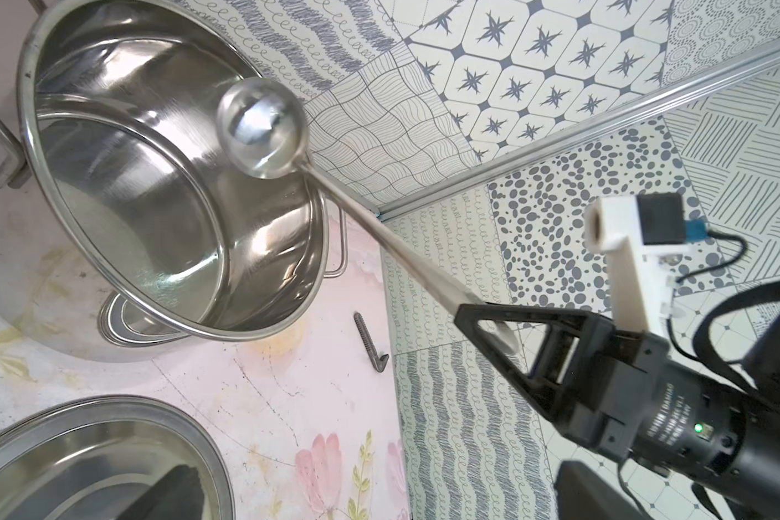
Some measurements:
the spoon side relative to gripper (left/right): Left.
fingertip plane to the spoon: 25.3 cm.
